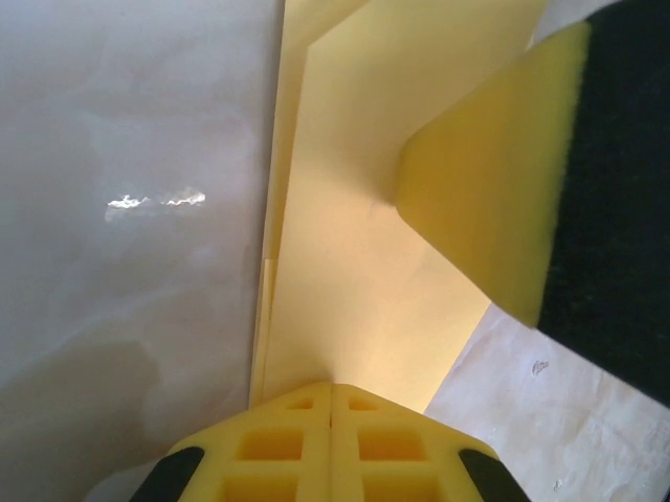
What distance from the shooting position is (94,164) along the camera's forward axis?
6.3cm

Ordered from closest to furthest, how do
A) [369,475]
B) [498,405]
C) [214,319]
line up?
[369,475]
[214,319]
[498,405]

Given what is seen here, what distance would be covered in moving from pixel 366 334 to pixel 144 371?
5.1 centimetres

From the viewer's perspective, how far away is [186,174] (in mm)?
71

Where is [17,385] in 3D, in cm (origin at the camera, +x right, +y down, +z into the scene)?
(-4.6, 1.9, 6.0)

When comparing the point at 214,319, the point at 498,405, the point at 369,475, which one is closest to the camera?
the point at 369,475

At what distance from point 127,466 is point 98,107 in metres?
0.060

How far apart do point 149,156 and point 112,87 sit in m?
0.011

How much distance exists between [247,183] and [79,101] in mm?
30

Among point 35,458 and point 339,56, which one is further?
point 339,56

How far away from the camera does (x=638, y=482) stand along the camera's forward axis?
27.5cm

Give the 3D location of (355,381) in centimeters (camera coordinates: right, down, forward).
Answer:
(0.7, 3.1, 10.1)

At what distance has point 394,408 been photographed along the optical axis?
7.7cm

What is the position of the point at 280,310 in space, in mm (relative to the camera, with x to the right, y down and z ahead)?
(-10, 11, 85)

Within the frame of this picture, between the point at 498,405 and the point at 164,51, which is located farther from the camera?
the point at 498,405

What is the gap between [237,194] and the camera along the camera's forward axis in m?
0.078

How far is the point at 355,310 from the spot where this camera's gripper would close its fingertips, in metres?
0.022

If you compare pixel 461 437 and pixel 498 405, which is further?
pixel 498 405

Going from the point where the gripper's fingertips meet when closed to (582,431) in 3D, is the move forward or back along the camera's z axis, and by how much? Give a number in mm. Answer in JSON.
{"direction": "forward", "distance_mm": 108}

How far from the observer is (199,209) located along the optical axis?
0.074 metres

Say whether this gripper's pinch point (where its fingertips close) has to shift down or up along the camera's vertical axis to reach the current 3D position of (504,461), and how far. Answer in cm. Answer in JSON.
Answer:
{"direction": "down", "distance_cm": 4.5}

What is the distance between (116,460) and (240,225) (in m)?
0.046

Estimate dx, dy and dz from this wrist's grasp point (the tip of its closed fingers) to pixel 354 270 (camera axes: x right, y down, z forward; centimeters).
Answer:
(0.5, -3.1, 0.2)

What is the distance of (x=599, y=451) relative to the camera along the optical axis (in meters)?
0.221

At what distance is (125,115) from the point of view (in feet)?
0.212

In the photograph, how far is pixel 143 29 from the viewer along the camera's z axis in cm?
6.5

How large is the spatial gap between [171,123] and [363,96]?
1.63 inches
